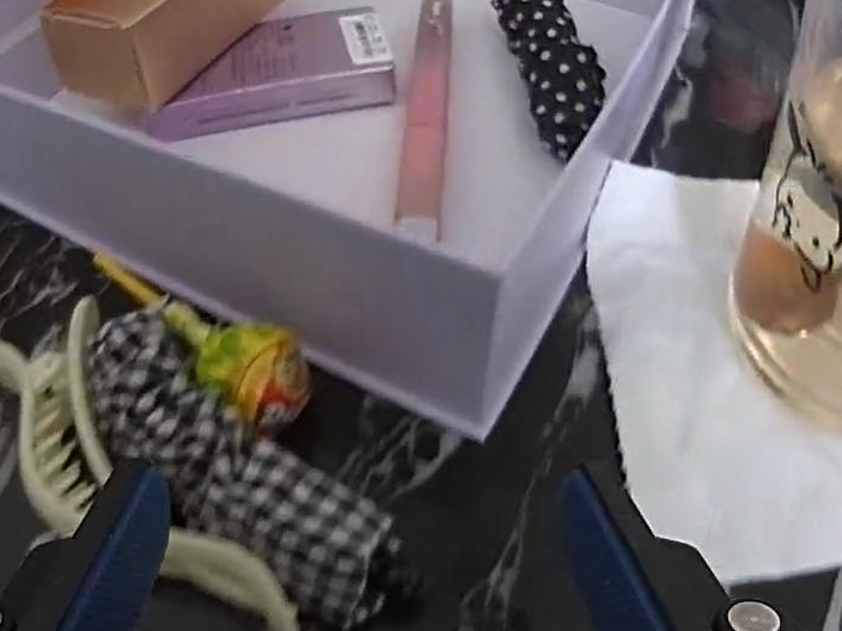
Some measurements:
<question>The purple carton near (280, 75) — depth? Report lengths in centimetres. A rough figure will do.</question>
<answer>25 centimetres</answer>
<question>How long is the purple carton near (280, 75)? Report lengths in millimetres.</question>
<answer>73 millimetres</answer>
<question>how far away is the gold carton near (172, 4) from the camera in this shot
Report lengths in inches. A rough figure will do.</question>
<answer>9 inches</answer>
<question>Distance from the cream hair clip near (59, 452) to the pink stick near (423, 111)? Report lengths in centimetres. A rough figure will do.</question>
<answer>15 centimetres</answer>
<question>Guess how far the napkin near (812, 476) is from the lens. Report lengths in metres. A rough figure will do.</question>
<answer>0.16 metres</answer>
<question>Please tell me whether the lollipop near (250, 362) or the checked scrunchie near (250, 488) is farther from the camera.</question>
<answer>the lollipop</answer>
